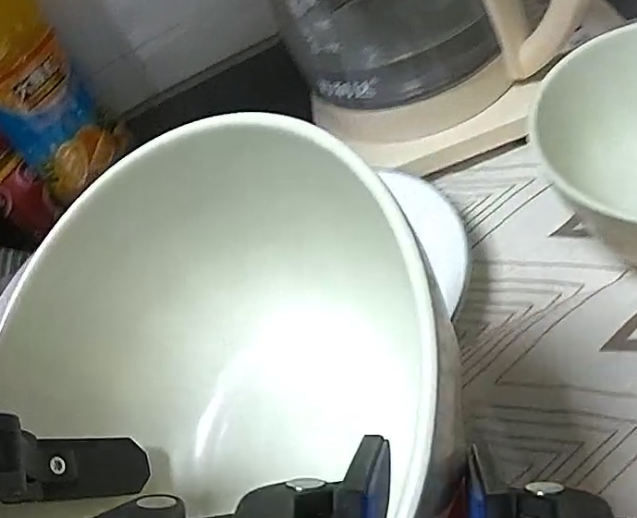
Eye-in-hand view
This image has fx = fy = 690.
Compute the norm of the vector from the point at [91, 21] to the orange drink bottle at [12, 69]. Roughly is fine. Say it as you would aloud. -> Ten centimetres
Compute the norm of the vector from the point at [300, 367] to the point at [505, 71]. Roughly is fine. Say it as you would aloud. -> Twenty-eight centimetres
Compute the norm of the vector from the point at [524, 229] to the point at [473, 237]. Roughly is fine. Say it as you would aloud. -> Three centimetres
